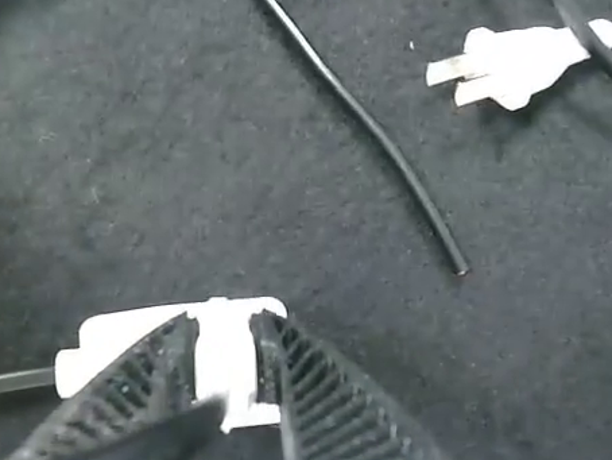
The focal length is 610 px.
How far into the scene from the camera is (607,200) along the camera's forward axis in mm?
164

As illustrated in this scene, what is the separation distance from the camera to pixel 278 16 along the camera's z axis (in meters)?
0.156

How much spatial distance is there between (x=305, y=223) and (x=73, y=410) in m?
0.078

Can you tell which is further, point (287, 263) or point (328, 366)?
point (287, 263)

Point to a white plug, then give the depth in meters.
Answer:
(115,336), 0.134 meters

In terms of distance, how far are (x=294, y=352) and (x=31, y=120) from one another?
0.297ft

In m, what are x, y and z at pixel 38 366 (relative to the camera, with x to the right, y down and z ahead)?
(-0.066, 0.034, 0.147)

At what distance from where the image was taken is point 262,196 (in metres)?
0.155

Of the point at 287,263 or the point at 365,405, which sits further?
the point at 287,263

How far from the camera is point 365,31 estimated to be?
161mm

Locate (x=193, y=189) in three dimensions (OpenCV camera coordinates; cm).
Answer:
(-2.8, -1.0, 15.4)

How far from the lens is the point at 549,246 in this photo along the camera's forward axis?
0.162 metres

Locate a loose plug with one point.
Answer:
(519, 60)

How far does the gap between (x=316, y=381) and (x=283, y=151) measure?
0.222 ft

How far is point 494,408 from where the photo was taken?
6.20 inches

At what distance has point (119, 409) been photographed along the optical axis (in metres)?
0.097

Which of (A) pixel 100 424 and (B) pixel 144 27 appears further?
(B) pixel 144 27

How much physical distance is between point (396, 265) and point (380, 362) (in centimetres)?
2.5

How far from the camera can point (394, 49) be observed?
161 mm
